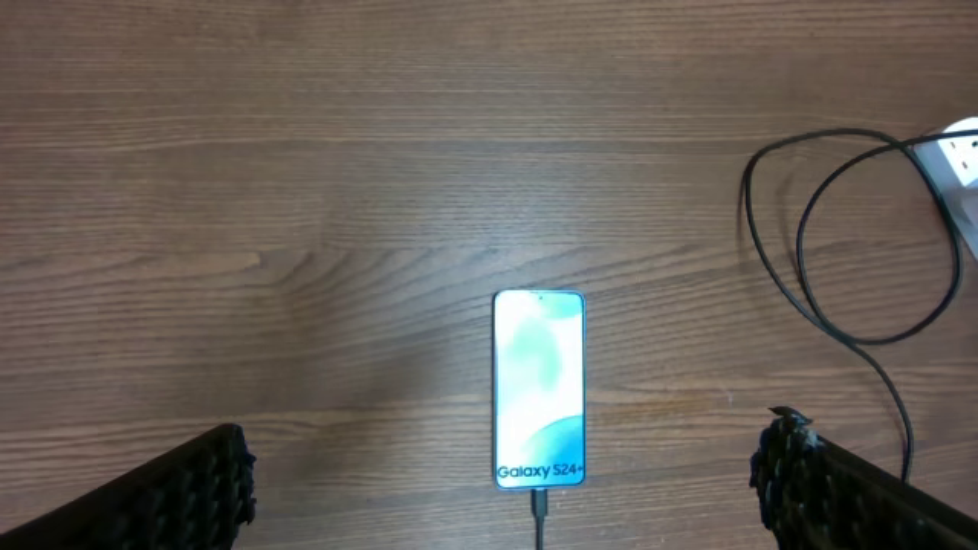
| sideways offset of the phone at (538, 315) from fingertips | right: 40mm |
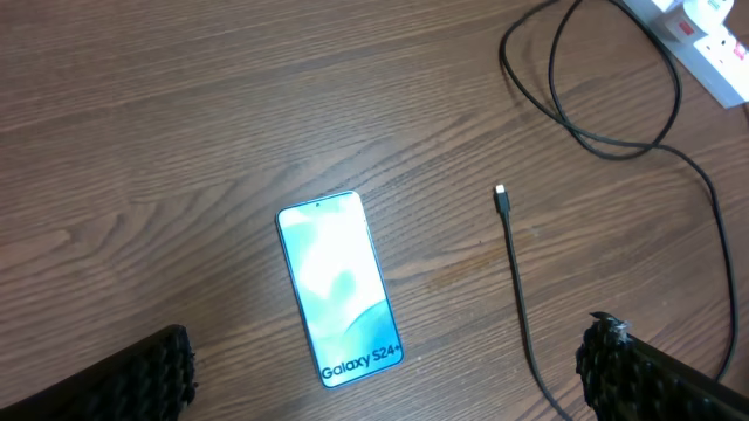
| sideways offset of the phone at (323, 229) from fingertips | left: 45mm |
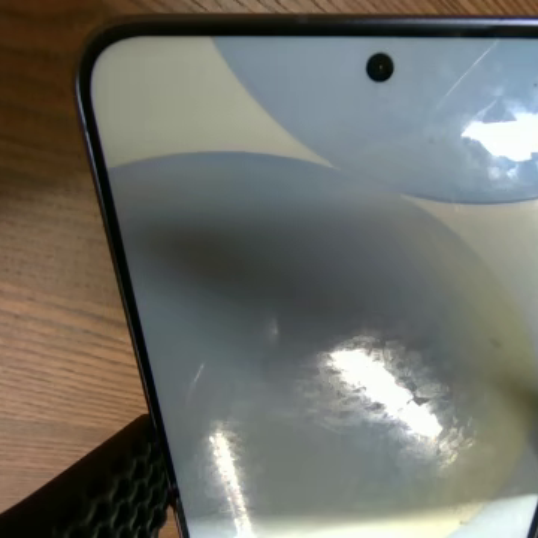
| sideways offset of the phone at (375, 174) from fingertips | right: 6mm |
